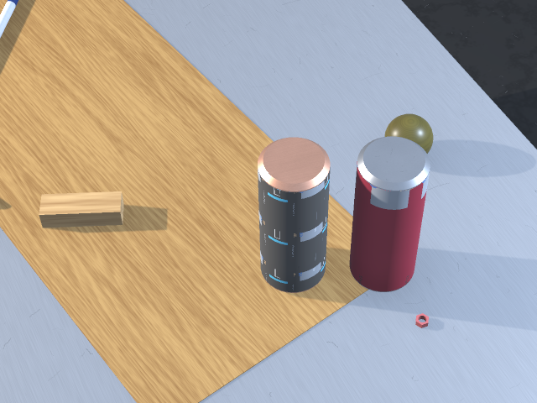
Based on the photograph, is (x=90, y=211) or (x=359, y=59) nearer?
(x=90, y=211)

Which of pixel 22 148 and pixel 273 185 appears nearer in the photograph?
pixel 273 185

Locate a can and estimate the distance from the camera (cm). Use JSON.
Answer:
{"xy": [388, 212], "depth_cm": 78.4}

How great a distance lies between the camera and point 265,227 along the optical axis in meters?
0.815

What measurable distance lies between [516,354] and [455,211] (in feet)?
0.482

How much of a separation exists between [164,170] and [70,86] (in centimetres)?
14.5

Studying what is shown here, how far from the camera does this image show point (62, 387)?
0.815 m

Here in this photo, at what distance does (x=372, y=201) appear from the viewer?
30.75 inches

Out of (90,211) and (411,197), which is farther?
(90,211)

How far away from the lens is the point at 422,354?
83.0 centimetres

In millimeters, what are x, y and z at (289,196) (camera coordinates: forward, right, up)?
(770, 15, 4)

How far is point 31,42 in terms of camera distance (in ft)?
3.491

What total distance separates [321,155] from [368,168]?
0.117ft

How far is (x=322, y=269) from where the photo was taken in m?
0.862

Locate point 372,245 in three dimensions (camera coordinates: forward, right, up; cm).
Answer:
(81.9, 7.9, -3.4)

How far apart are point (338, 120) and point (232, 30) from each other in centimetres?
16.1

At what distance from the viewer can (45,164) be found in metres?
0.960

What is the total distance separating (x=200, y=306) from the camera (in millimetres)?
860
